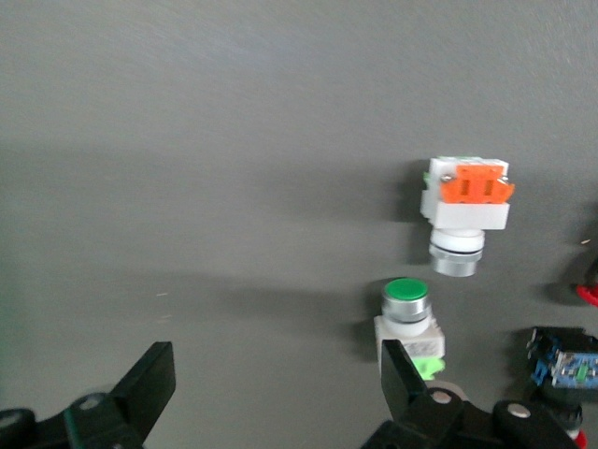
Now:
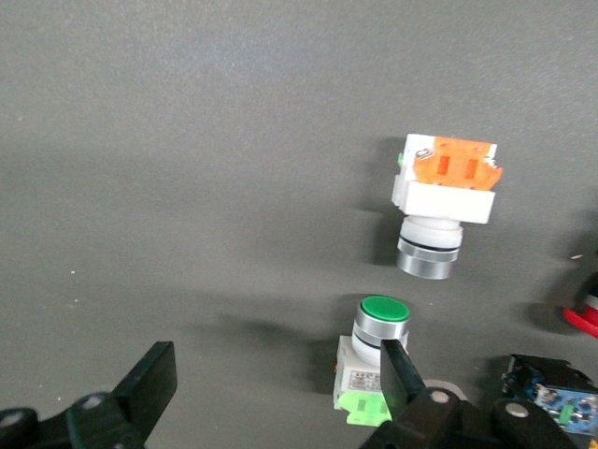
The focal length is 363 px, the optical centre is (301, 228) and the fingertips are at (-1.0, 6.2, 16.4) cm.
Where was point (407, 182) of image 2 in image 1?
[435, 203]
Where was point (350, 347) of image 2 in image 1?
[384, 326]
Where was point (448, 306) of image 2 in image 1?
[475, 292]
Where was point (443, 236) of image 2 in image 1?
[468, 242]
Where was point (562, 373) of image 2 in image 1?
[578, 340]
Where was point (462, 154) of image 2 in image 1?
[479, 177]
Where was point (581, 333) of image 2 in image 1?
[594, 304]
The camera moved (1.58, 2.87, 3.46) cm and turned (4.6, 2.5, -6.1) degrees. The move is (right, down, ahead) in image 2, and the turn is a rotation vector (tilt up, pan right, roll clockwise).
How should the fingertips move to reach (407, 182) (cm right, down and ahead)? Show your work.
Match in image 1: (435, 203)
Lens distortion: small
Corrected for the turn = (435, 203) rotated by (-4.6, -2.5, 6.1) degrees = (418, 246)
Shift in y = 246 - 182 = 64 px
Pixels from centre = 246 - 228 = 18 px
Depth = (focal length * move down - pixels from centre * move ahead) / shift = (363 * 2.87 - 18 * 3.46) / 64 = (1041.81 - 62.28) / 64 = 979.53 / 64 = 15.3 cm
Right of the camera = (x - centre x) * depth / focal length = (407 - 301) * 15.3 / 363 = 4.5 cm
Down from the camera = (y - centre y) * depth / focal length = (182 - 228) * 15.3 / 363 = -1.9 cm
Offset = (right, down, depth) - fingertips = (4.5, -1.9, 15.3) - (-1.0, 6.2, 16.4) = (5.5, -8.1, -1.1) cm
Between the fingers? no
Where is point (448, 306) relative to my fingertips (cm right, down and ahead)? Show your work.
Match in image 1: (475, 292)
Lens distortion: small
Corrected for the turn = (475, 292) rotated by (-4.6, -2.5, 6.1) degrees = (450, 338)
Shift in y = 338 - 306 = 32 px
Pixels from centre = 338 - 228 = 110 px
Depth = (focal length * move down - pixels from centre * move ahead) / shift = (363 * 2.87 - 110 * 3.46) / 32 = (1041.81 - 380.6) / 32 = 661.21 / 32 = 20.7 cm
Right of the camera = (x - centre x) * depth / focal length = (448 - 301) * 20.7 / 363 = 8.4 cm
Down from the camera = (y - centre y) * depth / focal length = (306 - 228) * 20.7 / 363 = 4.4 cm
Offset = (right, down, depth) - fingertips = (8.4, 4.4, 20.7) - (-1.0, 6.2, 16.4) = (9.4, -1.8, 4.3) cm
Between the fingers? no
